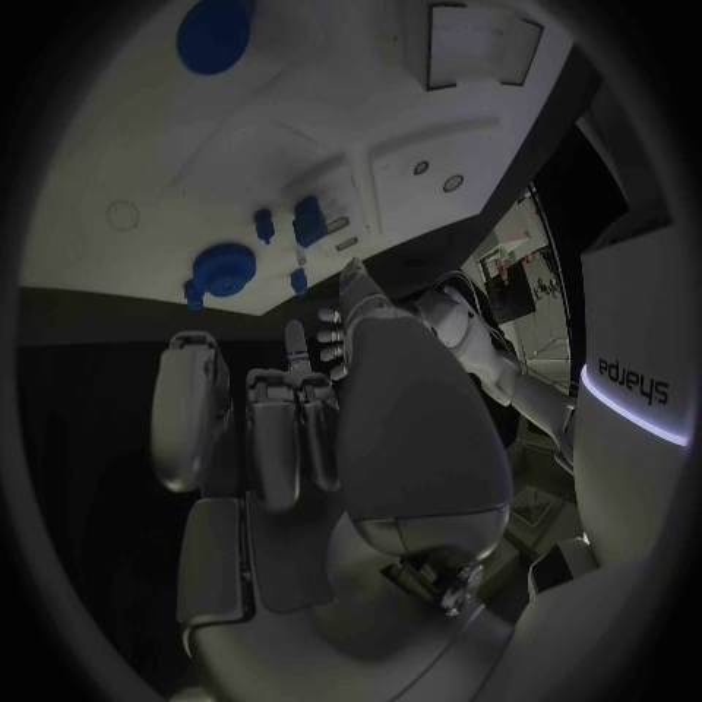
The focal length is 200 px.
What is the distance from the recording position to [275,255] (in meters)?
0.19

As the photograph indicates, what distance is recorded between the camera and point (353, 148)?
0.10 m

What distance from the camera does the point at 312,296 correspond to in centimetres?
34.2

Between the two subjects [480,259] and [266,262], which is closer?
[266,262]

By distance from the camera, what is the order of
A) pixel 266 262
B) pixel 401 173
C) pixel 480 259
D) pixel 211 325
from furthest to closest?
pixel 480 259 > pixel 211 325 > pixel 266 262 > pixel 401 173

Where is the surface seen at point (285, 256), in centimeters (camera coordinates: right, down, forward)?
(-6.7, -8.2, 19.9)

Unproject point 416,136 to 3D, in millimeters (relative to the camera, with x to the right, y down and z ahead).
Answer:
(48, -120, 101)

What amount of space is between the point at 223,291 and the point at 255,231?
0.197 feet

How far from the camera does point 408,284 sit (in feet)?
1.64

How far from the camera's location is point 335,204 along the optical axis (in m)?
0.14

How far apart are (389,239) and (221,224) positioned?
192mm

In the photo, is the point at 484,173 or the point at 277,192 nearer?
the point at 277,192

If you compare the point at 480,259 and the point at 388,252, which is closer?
the point at 388,252

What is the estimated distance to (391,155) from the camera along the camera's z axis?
110mm

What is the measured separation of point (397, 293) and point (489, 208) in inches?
13.14

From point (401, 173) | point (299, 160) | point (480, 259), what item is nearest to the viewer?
point (299, 160)

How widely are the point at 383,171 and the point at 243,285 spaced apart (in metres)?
0.15

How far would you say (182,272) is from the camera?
0.445 ft

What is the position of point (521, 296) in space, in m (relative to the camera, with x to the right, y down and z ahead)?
(1.328, -0.330, 1.122)

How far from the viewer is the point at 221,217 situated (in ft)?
0.37

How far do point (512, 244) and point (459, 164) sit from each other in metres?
1.59

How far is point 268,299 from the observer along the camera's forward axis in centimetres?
27.5

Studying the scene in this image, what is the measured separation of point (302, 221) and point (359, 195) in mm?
55
